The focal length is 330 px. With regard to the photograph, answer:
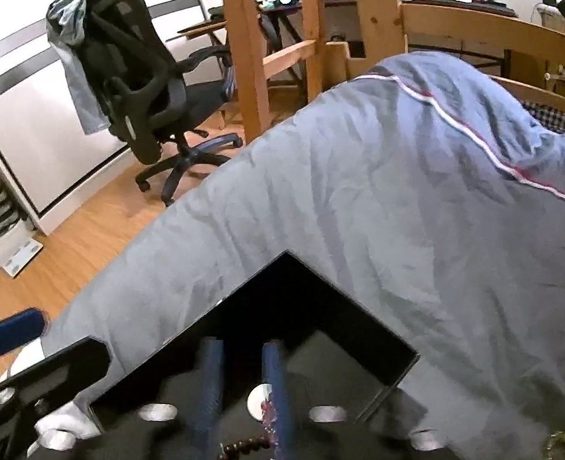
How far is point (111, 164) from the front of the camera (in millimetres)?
1876

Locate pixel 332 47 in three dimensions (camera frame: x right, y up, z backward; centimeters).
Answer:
(13.4, 45.0, -72.0)

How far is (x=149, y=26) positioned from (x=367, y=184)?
43.59 inches

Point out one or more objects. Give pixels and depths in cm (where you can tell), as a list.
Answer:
- dark red bracelet (272,439)
- bed cover (432,182): 32.5 cm

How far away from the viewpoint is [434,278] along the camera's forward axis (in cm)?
26.0

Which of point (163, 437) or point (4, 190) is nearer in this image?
point (163, 437)

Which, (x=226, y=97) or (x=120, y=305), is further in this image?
(x=226, y=97)

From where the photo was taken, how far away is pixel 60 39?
85.9cm

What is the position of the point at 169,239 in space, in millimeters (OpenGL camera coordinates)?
(-107, -8, -302)

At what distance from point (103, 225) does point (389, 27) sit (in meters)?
1.511

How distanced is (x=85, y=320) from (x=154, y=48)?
116.0cm

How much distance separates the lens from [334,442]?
0.067m

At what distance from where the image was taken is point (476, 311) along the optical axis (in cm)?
23.5

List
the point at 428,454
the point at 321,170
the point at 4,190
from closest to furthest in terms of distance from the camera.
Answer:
1. the point at 428,454
2. the point at 321,170
3. the point at 4,190

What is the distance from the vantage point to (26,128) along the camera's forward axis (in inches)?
54.04

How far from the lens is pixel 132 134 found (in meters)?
1.251

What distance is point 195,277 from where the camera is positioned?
0.272 m

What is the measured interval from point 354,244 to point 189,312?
0.155 m
